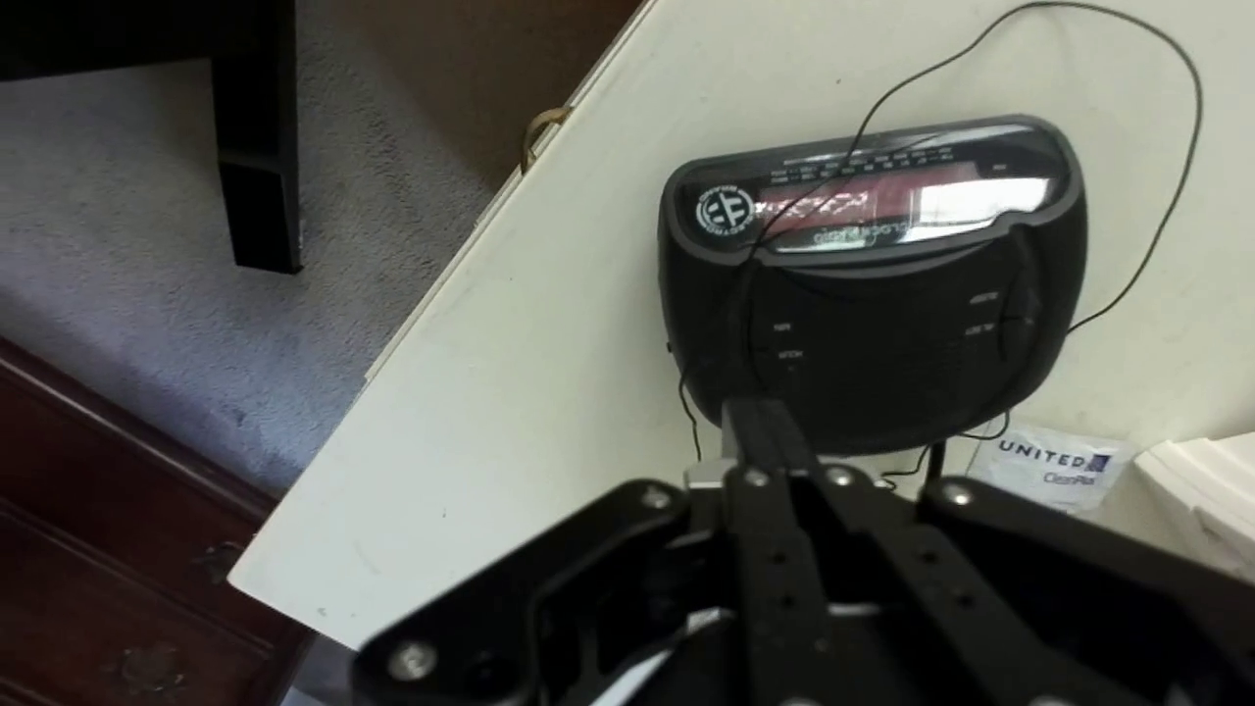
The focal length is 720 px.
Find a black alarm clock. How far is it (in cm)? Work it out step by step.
Position in the image: (874, 294)
Edge pixels: (665, 319), (1086, 266)
Size in pixels = √((1086 - 665)² + (319 - 266)²) = 424 px
Physical size ≈ 13.7 cm
Distance = focal length · physical size / size in pixels = 720 · 13.7 / 424 = 23.3 cm
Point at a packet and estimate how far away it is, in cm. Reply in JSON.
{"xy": [1049, 467], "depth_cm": 31.2}
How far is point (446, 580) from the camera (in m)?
0.342
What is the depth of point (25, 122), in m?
0.892
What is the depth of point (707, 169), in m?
0.240
